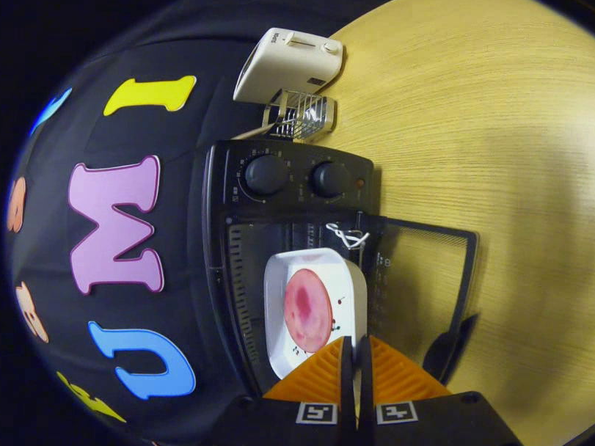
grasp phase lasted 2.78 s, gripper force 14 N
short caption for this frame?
Gripper holding a white dish at a toaster oven
Of the wooden table at pixel (545, 189) and the open toaster oven at pixel (291, 212), which one is farther from the camera?
open toaster oven
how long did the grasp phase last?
The grasp phase lasted 2.78 s.
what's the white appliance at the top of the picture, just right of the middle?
a toaster
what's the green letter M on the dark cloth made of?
The M is pink or purple rather than green, and its material isn't clear from the photo.
